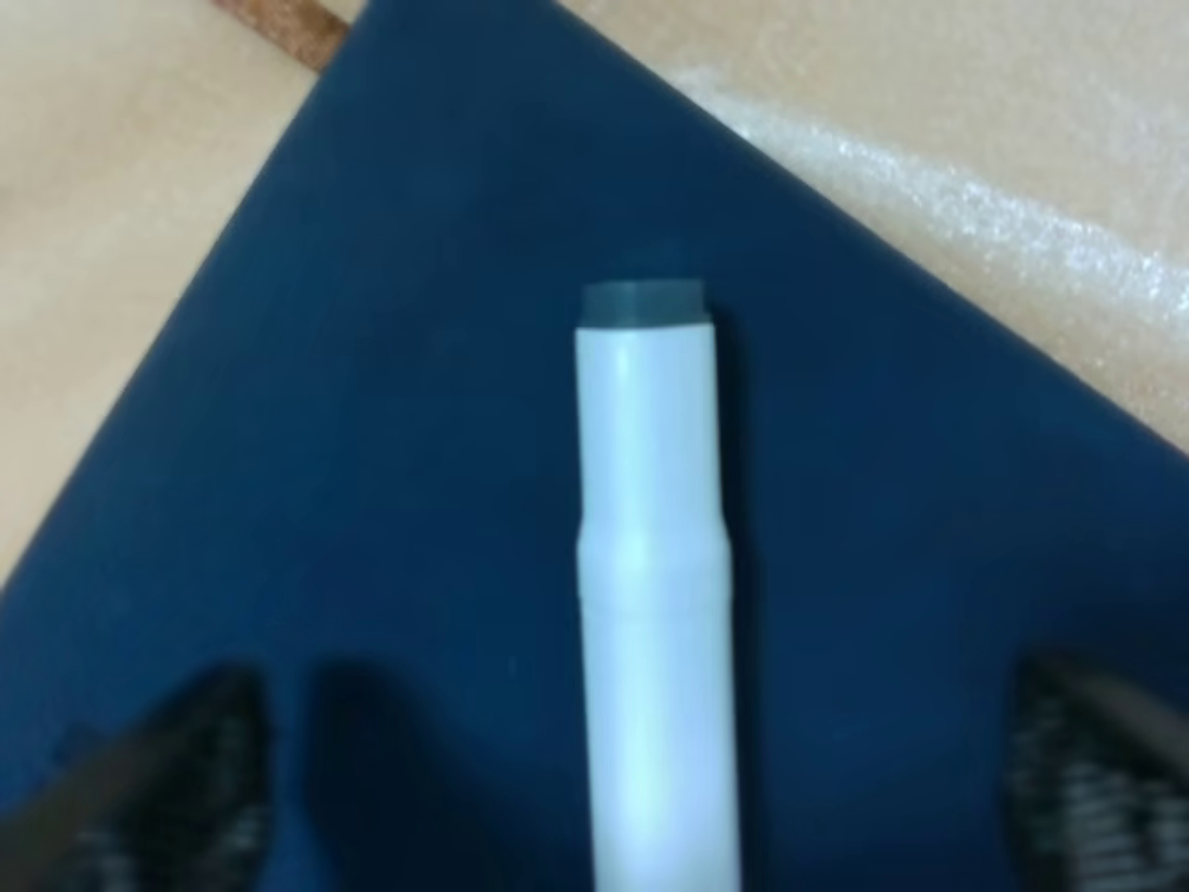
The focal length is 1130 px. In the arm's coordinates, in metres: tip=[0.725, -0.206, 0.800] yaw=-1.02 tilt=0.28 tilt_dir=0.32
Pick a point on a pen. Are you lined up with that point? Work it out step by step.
Pen: pixel (649, 595)
Where the gripper would land: (605, 680)
Gap right in the image ≈ 0.005 m
Gap up in the image ≈ 0.011 m
Image right, in the arm's axes = (cos(yaw), sin(yaw)) = (cos(-1.02), sin(-1.02)) = (0.523, -0.852)
Image up, in the arm's axes = (-sin(yaw), cos(yaw)) = (0.852, 0.523)
Move = gap right * image right + gap up * image up = 0.005 * (0.523, -0.852) + 0.011 * (0.852, 0.523) = (0.012, 0.001) m
Goal = tip + move = (0.725, -0.206) + (0.012, 0.001) = (0.737, -0.205) m
Length of the move = sqrt(0.012^2 + 0.001^2) = 0.012 m
Lined up (within 0.02 m)? 0.012 < 0.02, so yes
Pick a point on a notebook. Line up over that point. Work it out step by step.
Notebook: pixel (374, 465)
Where the gripper would land: (605, 680)
Gap right in the image ≈ -0.029 m
Gap up in the image ≈ 0.024 m
Image right, in the arm's axes = (cos(yaw), sin(yaw)) = (cos(-1.02), sin(-1.02)) = (0.523, -0.852)
Image up, in the arm's axes = (-sin(yaw), cos(yaw)) = (0.852, 0.523)
Move = gap right * image right + gap up * image up = -0.029 * (0.523, -0.852) + 0.024 * (0.852, 0.523) = (0.005, 0.037) m
Goal = tip + move = (0.725, -0.206) + (0.005, 0.037) = (0.730, -0.169) m
Length of the move = sqrt(0.005^2 + 0.037^2) = 0.037 m
Lined up already (within 0.02 m)? 0.037 >= 0.02, so no
